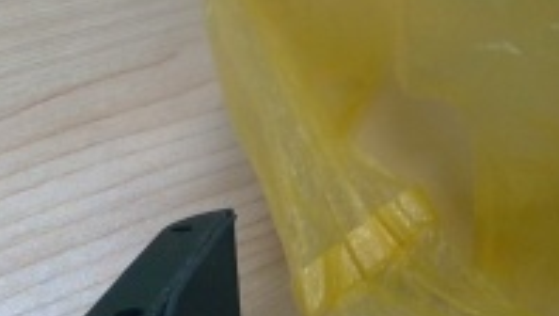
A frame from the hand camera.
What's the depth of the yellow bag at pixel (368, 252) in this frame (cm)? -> about 12.1 cm
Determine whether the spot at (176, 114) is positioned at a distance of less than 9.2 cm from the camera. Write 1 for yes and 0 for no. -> 0
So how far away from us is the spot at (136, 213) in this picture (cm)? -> about 15.9 cm
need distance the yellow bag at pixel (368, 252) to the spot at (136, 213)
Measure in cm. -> about 6.5 cm
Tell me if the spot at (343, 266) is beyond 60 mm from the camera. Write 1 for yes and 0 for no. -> 1
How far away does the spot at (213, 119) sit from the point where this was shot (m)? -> about 0.183 m
